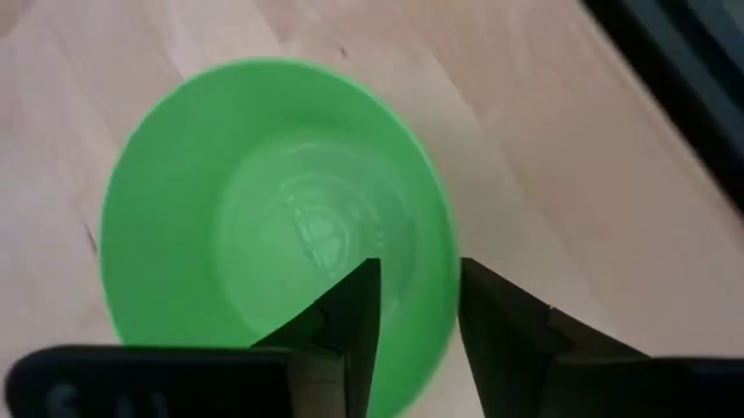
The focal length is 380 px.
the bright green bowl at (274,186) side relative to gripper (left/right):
left
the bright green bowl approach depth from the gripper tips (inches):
1.4
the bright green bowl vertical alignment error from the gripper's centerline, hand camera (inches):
0.7 up
